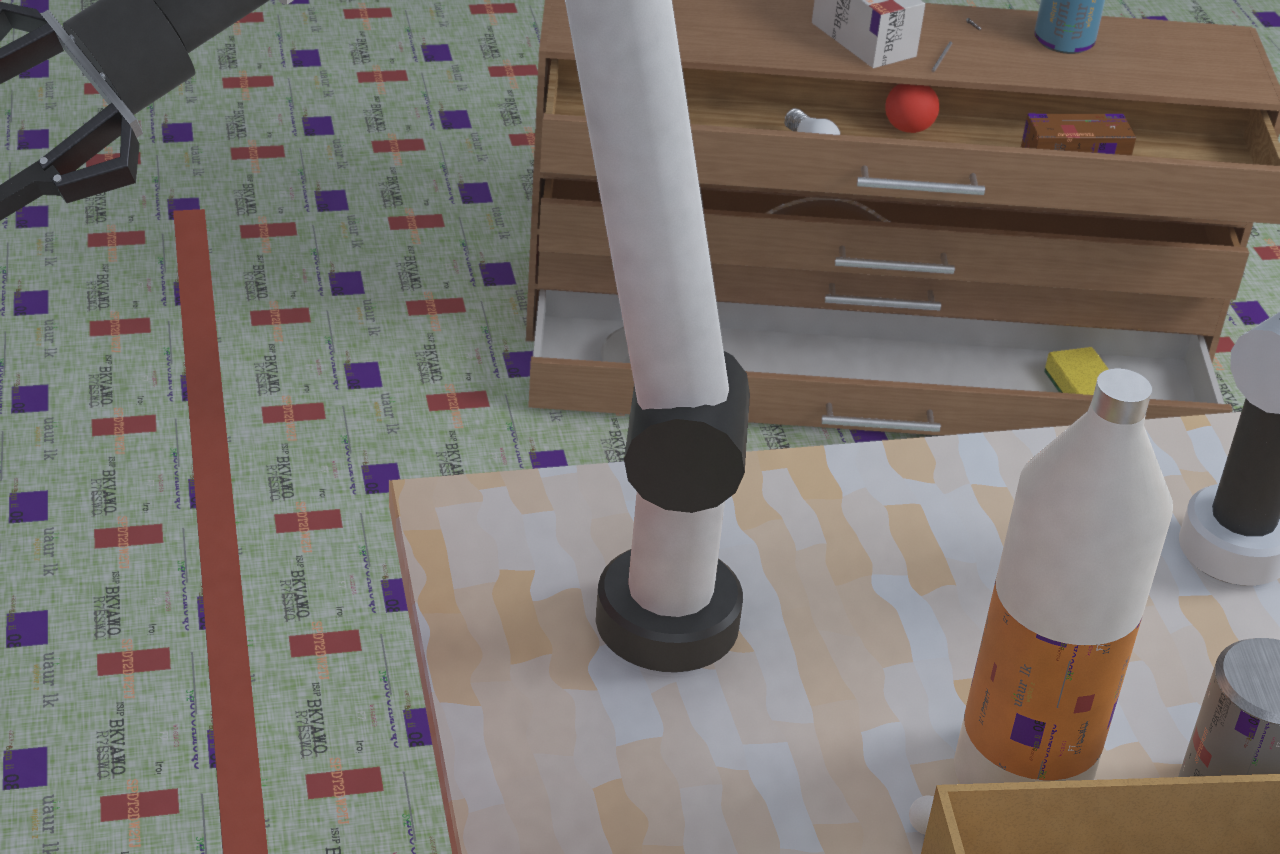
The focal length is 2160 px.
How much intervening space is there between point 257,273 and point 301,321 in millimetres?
127

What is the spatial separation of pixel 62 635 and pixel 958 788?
137.5 centimetres

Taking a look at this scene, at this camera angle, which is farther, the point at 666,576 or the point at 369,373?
the point at 369,373

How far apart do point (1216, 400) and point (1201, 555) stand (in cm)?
126.0

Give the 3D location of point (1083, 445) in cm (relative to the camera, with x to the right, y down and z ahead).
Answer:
(24.6, 1.0, 119.8)

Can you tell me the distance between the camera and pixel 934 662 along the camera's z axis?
1451mm

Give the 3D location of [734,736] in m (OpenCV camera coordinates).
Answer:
(0.061, 0.198, 1.385)

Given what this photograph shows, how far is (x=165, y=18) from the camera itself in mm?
1286

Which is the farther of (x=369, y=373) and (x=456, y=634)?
(x=369, y=373)

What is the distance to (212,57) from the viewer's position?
11.069ft

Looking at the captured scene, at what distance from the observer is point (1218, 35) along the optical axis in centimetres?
273.6

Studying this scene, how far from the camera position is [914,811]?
132.2 cm

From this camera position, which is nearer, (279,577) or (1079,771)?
(1079,771)

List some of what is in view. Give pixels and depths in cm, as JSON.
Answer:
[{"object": "bottle", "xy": [1068, 596], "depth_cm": 122.8}]

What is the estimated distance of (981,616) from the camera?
149.0 cm

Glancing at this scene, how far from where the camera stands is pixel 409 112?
3286 millimetres

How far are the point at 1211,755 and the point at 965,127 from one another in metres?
1.468

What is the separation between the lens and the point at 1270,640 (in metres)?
1.329
